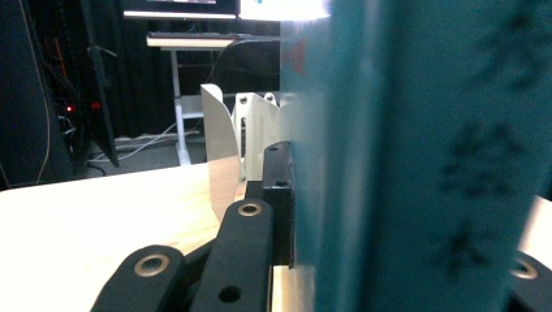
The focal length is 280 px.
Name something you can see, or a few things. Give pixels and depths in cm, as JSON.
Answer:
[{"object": "rack", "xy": [249, 137], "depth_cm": 37.6}]

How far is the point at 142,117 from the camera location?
2019mm

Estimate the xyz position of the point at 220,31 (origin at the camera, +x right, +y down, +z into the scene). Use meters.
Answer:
(-0.344, -0.790, 1.788)

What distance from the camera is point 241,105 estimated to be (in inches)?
14.06

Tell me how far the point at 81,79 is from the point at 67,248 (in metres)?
1.752

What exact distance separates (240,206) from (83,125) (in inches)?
77.03

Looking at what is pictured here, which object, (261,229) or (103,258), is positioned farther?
(103,258)

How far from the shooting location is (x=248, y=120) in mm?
367

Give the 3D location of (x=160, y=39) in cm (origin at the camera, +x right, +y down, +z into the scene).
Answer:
(-53.4, -54.5, 131.4)

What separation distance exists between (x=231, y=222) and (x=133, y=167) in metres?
1.804

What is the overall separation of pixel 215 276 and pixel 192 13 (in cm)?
180.5

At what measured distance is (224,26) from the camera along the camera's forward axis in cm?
178.9

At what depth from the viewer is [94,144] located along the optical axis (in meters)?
1.774

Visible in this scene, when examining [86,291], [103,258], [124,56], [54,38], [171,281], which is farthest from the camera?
[124,56]

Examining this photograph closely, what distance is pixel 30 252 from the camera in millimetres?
306

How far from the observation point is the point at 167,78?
6.506ft

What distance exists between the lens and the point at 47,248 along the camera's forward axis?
1.026 feet

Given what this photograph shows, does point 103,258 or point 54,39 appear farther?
point 54,39
